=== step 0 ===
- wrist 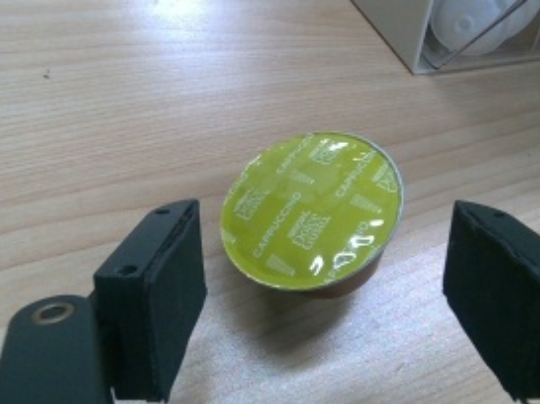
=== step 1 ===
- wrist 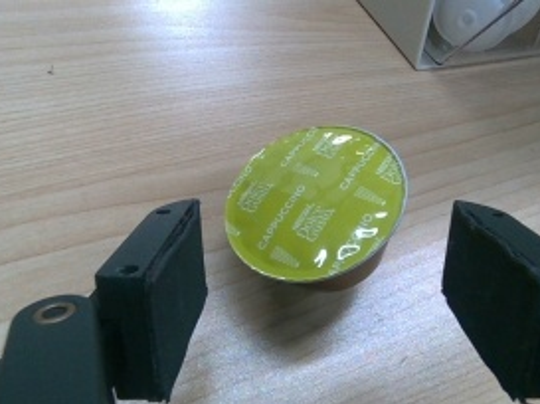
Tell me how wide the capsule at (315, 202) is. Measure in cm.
5.2
